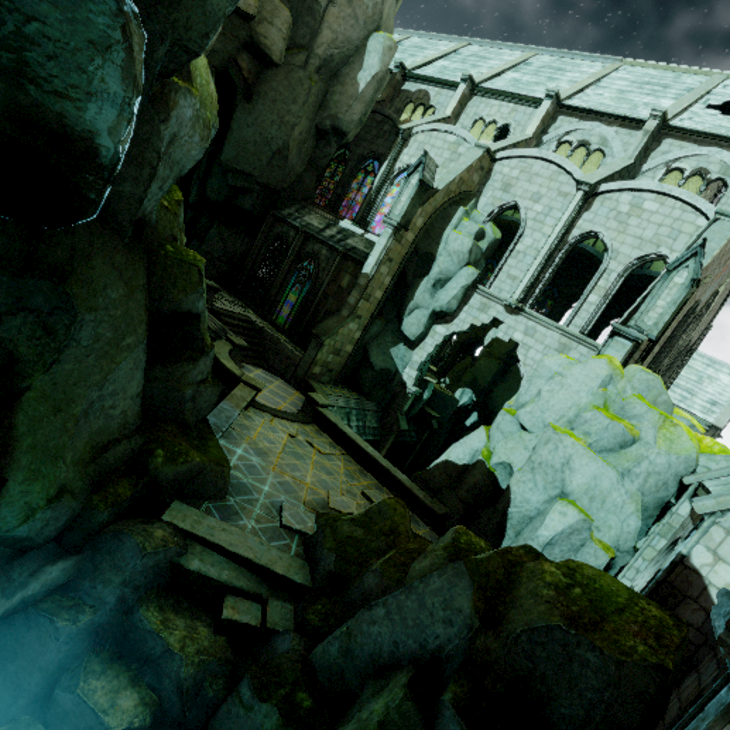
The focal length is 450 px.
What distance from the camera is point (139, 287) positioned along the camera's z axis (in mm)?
8910

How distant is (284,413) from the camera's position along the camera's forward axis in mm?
19213

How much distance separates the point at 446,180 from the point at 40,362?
2114 cm

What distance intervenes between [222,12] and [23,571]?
9.95m

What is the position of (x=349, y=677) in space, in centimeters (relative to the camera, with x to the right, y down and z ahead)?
(-26, 510, 711)

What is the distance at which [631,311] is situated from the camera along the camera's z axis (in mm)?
16520

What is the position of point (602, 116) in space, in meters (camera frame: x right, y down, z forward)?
(12.99, -13.55, 25.93)

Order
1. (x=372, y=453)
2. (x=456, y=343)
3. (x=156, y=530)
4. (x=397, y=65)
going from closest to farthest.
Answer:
(x=156, y=530), (x=372, y=453), (x=397, y=65), (x=456, y=343)

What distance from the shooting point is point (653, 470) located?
1325cm

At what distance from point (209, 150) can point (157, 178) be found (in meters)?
21.7

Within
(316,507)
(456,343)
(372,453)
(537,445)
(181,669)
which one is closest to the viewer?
(181,669)

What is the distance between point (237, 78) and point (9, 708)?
27.1 meters

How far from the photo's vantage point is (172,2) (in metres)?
6.33

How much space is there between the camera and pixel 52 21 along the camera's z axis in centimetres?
464

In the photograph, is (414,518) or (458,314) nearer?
(414,518)

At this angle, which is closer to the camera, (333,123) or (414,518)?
(414,518)

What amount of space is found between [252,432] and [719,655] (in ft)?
43.2

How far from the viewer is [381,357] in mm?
25602

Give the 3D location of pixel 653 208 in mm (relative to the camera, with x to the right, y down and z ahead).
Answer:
(12743, -6873, 20808)

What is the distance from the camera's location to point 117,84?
528 centimetres

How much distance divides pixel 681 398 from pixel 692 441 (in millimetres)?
35690

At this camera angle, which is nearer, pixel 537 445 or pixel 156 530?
pixel 156 530

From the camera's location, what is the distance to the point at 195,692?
7.96 metres
